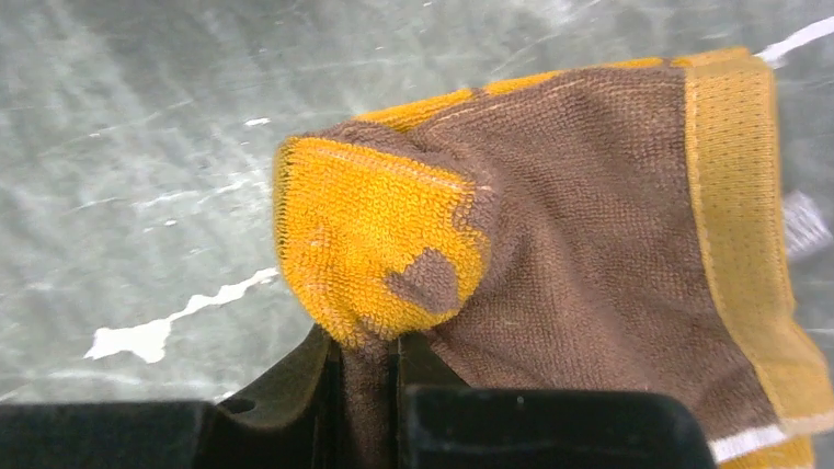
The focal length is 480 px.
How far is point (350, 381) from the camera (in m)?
0.110
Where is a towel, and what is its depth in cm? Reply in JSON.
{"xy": [532, 218], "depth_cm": 12.7}
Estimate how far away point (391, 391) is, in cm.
10.8
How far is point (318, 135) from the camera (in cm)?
11.4
